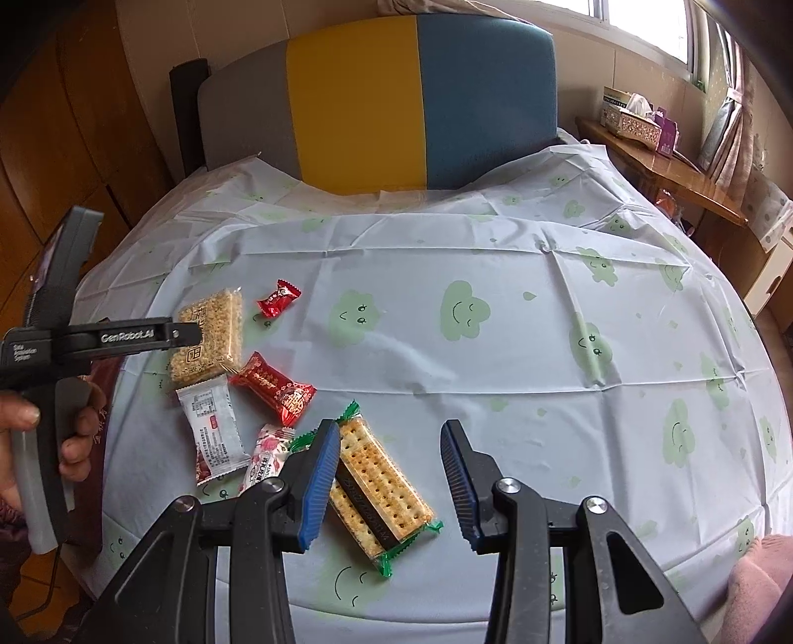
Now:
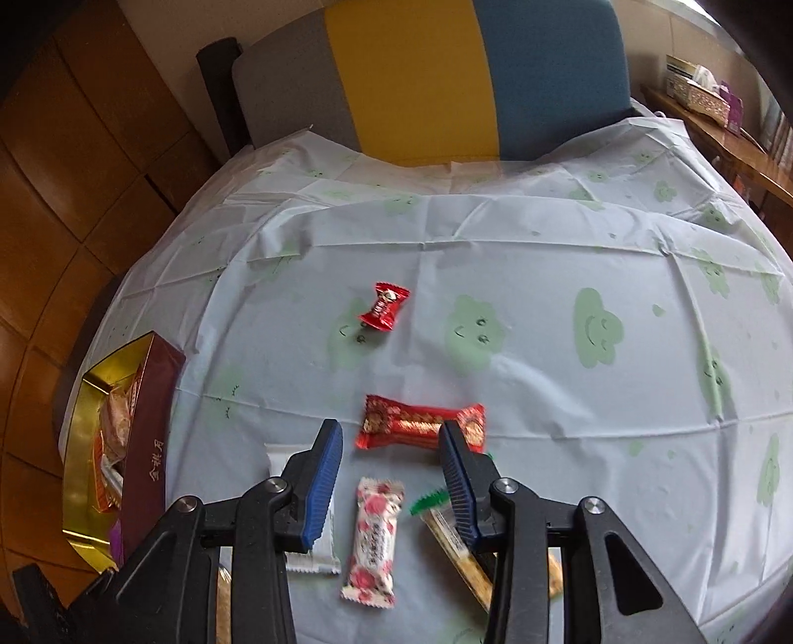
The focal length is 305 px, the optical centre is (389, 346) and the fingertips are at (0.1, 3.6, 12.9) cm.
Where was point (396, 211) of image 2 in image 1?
[310, 228]
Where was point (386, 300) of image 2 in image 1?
[279, 294]
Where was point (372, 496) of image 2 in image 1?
[269, 437]
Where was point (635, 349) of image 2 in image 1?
[501, 326]
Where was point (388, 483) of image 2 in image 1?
[283, 430]
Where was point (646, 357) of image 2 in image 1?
[512, 332]
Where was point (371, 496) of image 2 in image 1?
[268, 437]
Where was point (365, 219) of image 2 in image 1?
[284, 234]
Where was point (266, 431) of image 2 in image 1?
[187, 396]
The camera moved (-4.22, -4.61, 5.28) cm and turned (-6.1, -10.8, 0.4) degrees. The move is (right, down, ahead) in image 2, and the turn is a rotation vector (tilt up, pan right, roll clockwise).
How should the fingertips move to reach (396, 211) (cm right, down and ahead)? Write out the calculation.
In image 1: (310, 228)
Lens distortion: too large to triangulate
Depth by eye ~ 30.3 cm
Right of the camera ~ 0.7 cm
Down from the camera ~ -14.4 cm
Offset = (right, down, depth) - fingertips = (0.7, -14.4, 30.3) - (0.1, 3.6, 12.9) = (0.6, -18.0, 17.4) cm
If I closed now, would that point be between the fingertips? no
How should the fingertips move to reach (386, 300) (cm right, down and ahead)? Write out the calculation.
In image 1: (279, 294)
Lens distortion: too large to triangulate
Depth by eye ~ 23.7 cm
Right of the camera = (x - centre x) * depth / focal length = (386 - 389) * 23.7 / 305 = -0.2 cm
Down from the camera = (y - centre y) * depth / focal length = (300 - 346) * 23.7 / 305 = -3.6 cm
Offset = (right, down, depth) - fingertips = (-0.2, -3.6, 23.7) - (0.1, 3.6, 12.9) = (-0.3, -7.2, 10.8) cm
If I closed now, would that point be between the fingertips? no
